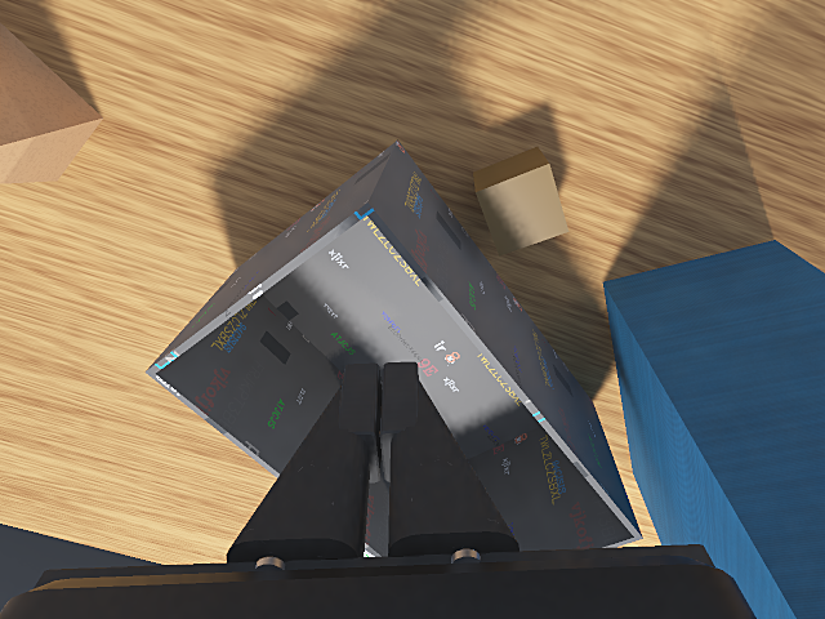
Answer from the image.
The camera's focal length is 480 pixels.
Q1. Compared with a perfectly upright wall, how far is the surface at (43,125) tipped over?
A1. ~0°

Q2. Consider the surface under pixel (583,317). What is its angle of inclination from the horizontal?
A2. ~0°

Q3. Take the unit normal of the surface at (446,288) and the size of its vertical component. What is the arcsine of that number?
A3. ~1°

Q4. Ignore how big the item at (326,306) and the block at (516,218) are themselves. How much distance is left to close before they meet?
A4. ~1.2 cm

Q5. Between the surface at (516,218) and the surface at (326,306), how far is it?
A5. ~11.8 cm

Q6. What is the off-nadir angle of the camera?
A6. ~31°

